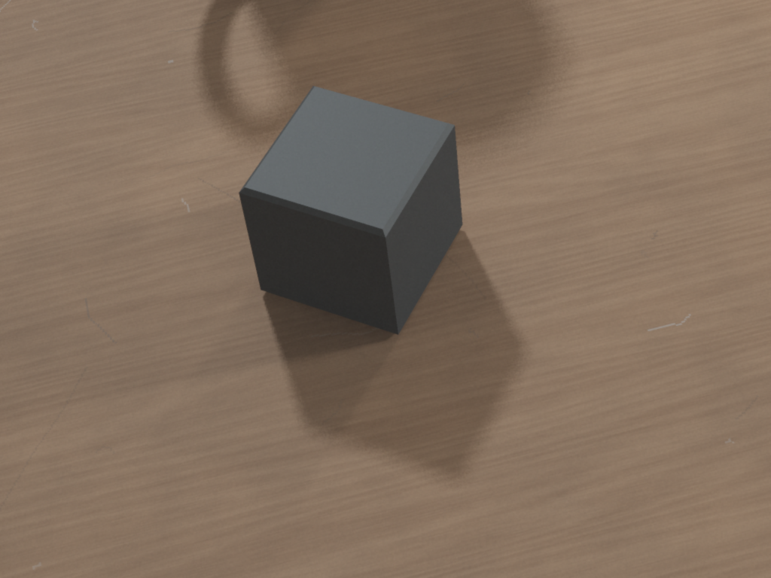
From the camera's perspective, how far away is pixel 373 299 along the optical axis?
0.511m

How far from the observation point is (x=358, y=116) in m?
0.514

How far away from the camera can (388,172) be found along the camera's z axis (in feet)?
1.635

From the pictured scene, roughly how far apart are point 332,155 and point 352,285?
0.039 metres

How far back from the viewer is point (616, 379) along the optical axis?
0.503m

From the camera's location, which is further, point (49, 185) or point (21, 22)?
point (21, 22)

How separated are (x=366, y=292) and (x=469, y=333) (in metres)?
0.035

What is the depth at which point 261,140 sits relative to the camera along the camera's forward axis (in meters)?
0.579

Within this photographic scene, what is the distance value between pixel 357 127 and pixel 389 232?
0.138ft

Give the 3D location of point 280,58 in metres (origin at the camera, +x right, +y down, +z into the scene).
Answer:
(-0.037, -0.082, 0.604)

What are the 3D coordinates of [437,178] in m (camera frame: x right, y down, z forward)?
(0.015, -0.033, 0.510)

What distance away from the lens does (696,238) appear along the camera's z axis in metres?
0.535

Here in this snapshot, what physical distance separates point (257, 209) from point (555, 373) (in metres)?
0.100

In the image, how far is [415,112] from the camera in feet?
1.907

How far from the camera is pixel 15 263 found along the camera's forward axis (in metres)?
0.553

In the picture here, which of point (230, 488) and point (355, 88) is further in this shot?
point (355, 88)

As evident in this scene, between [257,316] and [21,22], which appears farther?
[21,22]
